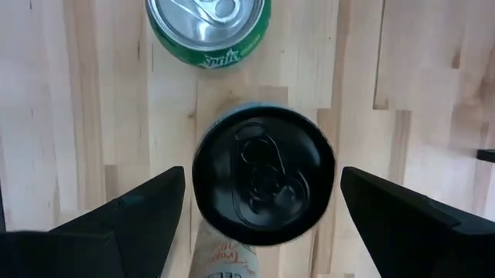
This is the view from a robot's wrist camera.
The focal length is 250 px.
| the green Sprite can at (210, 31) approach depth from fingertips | 3.2 centimetres. |
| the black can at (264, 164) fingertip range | 1.8 centimetres. |
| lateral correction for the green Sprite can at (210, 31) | Left. |
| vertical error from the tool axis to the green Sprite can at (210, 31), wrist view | Up: 6.1 centimetres. |
